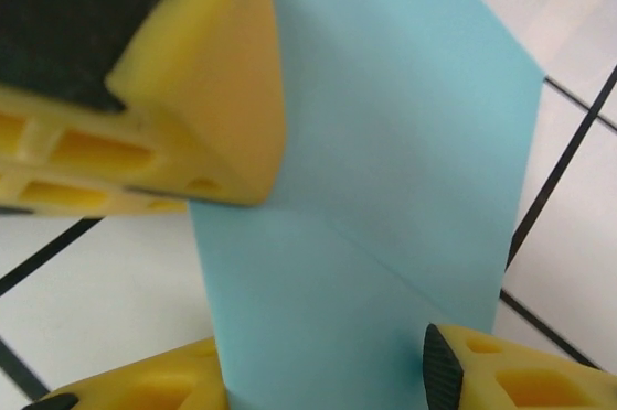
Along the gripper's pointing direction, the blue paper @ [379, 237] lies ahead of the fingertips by 30 mm.
